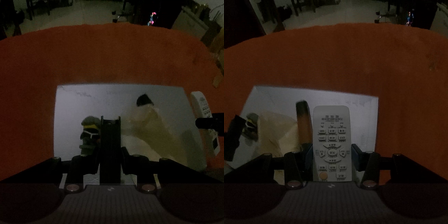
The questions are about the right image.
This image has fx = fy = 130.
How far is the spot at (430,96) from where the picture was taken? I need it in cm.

Approximately 29.8cm

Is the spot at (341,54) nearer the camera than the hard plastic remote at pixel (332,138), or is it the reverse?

The hard plastic remote at pixel (332,138)

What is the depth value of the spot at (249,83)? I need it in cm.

Approximately 39.5cm

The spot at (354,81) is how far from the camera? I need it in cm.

Approximately 34.0cm

